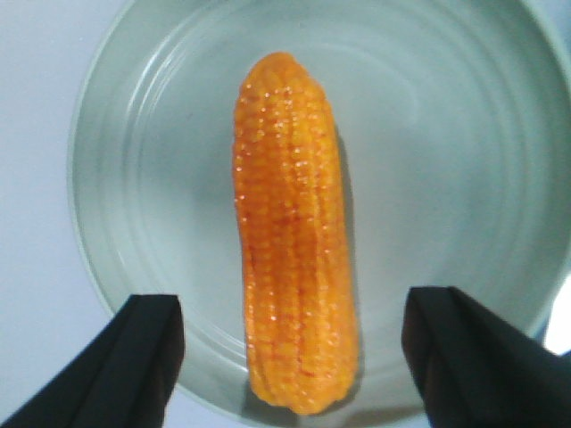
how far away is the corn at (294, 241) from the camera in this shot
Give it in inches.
6.0 in.
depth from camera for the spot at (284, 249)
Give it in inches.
6.1 in.
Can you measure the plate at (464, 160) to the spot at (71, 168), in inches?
6.3 in.
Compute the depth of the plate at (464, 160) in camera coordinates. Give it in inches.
6.6 in.
